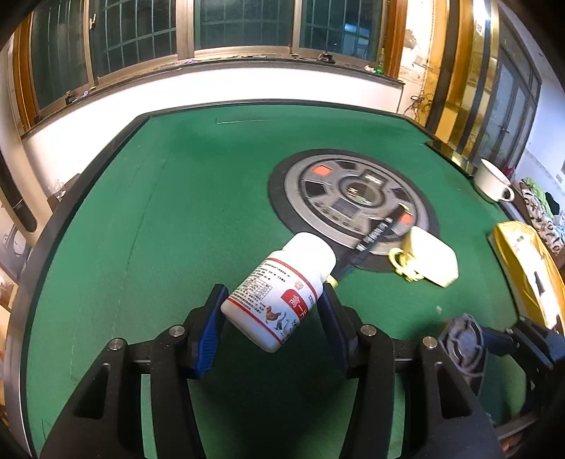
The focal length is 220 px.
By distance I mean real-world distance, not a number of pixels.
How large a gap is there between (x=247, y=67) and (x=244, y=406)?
1.276m

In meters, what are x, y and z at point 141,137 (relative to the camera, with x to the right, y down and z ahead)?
(-0.277, -0.203, 0.371)

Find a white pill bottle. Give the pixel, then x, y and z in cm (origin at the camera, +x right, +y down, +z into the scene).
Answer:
[281, 295], at (0.4, 2.7, 9.1)

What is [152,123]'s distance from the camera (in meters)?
0.429

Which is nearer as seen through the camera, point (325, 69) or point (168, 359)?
point (168, 359)

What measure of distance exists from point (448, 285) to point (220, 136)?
1.304 feet

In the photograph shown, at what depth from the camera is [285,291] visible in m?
0.092

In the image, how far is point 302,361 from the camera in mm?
126

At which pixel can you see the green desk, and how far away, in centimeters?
[177,212], 21.7 centimeters

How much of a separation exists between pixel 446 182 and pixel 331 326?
39.9cm

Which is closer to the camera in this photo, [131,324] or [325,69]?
[131,324]

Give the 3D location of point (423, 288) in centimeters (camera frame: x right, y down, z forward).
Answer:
(14.1, 5.2, 16.2)

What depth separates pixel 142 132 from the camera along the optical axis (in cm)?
39.0

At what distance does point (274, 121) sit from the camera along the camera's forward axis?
1.337 feet

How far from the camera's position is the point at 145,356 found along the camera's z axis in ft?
0.210

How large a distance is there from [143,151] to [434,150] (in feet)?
2.114

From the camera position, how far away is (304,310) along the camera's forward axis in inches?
3.70

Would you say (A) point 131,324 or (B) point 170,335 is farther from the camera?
(A) point 131,324

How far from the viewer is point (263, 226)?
208 millimetres
